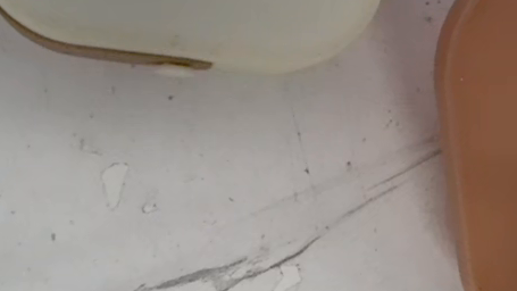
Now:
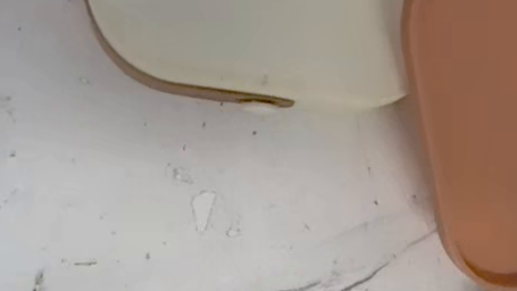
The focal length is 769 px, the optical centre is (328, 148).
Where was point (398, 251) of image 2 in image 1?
[332, 222]
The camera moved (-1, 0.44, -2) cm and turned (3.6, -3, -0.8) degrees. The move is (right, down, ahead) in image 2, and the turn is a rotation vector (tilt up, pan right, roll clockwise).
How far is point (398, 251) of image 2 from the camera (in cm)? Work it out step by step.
Same point in image 1: (332, 222)
Lens distortion: small, but non-square pixels can throw off triangulation
Depth by eye ≈ 24.8 cm
